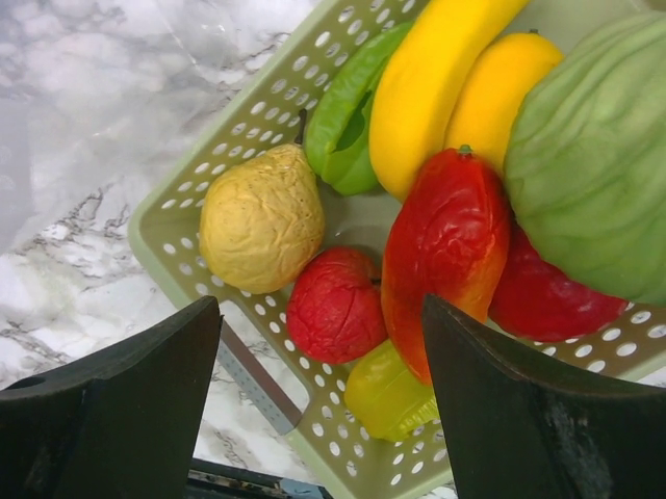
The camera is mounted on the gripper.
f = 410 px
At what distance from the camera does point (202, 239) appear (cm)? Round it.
23 cm
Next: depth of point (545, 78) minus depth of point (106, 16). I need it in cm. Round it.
-15 cm
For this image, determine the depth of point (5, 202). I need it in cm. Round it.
35 cm
